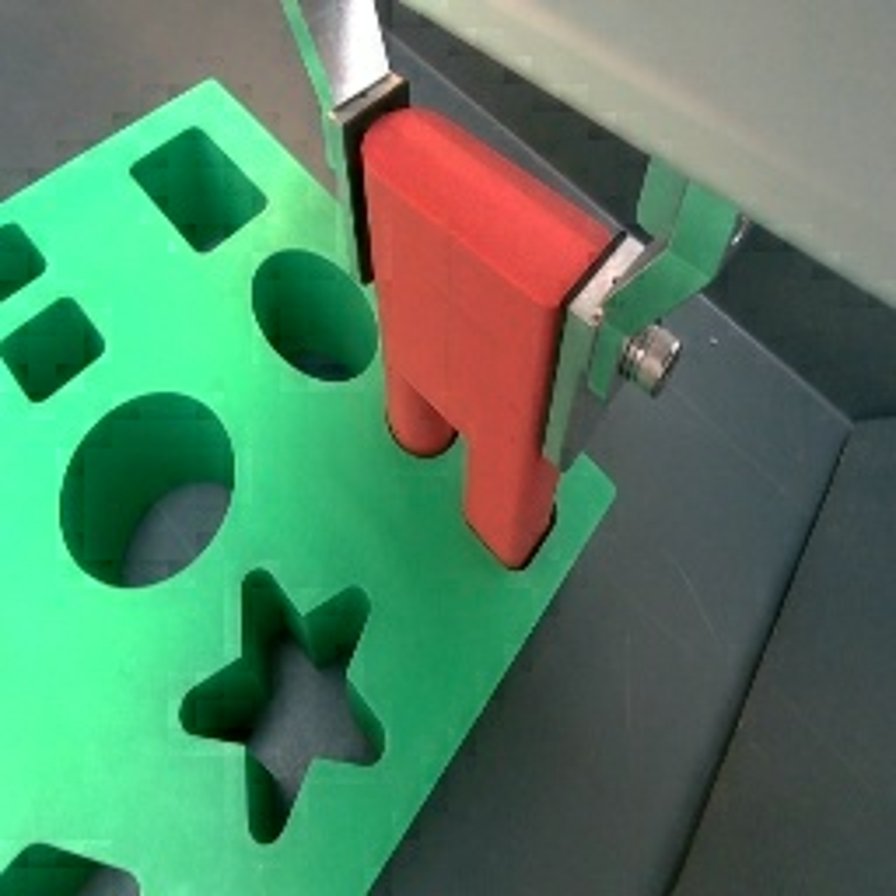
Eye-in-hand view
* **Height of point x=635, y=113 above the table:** 6.8 in.
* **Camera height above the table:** 8.5 in.
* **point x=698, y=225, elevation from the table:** 6.3 in.
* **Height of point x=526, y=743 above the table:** 0.0 in.
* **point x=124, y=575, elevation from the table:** 0.0 in.
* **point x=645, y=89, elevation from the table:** 6.9 in.
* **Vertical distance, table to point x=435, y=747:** 1.9 in.
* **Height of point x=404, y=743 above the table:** 1.9 in.
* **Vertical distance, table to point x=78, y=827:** 2.0 in.
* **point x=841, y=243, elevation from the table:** 6.9 in.
